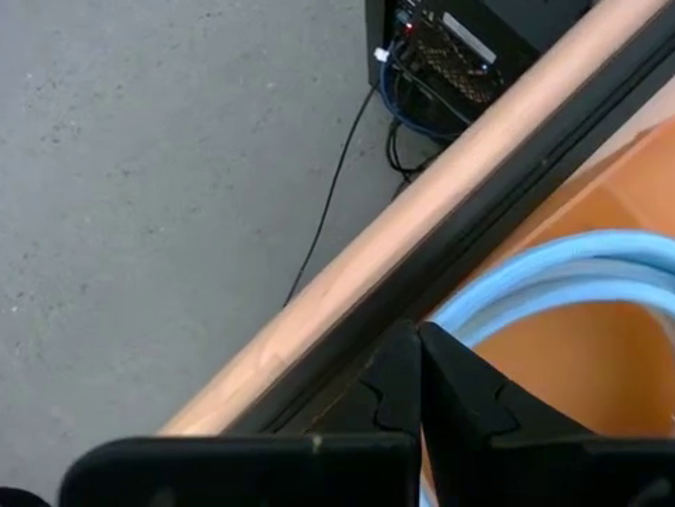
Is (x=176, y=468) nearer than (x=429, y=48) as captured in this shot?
Yes

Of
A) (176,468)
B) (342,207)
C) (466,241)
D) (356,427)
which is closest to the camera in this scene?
(176,468)

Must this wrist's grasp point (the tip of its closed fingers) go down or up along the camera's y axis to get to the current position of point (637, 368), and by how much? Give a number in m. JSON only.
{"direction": "down", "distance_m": 0.026}

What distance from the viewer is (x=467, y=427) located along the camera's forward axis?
0.212 feet

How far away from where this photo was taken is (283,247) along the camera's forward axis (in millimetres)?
1069

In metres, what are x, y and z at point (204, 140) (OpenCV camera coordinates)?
(-0.304, -0.262, 1.079)

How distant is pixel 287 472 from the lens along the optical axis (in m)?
0.04

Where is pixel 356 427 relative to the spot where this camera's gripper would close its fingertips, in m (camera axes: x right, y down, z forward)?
(-0.016, 0.003, -0.048)

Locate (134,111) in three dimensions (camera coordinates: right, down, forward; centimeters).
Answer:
(-46.9, -32.8, 109.4)

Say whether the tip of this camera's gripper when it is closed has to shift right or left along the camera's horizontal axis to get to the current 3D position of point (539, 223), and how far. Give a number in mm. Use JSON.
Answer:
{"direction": "right", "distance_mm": 53}

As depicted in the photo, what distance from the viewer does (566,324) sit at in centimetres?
17.5

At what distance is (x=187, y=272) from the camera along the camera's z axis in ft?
3.58

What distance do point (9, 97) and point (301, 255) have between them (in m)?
0.78

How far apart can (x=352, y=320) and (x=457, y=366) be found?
0.297ft

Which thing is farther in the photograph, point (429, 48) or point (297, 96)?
point (297, 96)

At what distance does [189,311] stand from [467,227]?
3.349 feet

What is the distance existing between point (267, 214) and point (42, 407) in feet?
2.35

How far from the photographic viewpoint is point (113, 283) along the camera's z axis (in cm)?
111.0

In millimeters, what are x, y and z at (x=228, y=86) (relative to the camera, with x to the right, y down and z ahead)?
(-248, -383, 1070)

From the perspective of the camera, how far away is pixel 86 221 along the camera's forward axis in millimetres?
1113

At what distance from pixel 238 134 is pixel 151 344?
532mm

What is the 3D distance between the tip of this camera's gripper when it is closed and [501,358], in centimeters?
8.6

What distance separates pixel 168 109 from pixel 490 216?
1.08 metres

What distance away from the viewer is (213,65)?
107.2cm

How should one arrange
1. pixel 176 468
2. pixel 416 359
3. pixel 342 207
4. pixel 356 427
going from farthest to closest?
1. pixel 342 207
2. pixel 416 359
3. pixel 356 427
4. pixel 176 468

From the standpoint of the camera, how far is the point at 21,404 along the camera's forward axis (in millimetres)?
1142
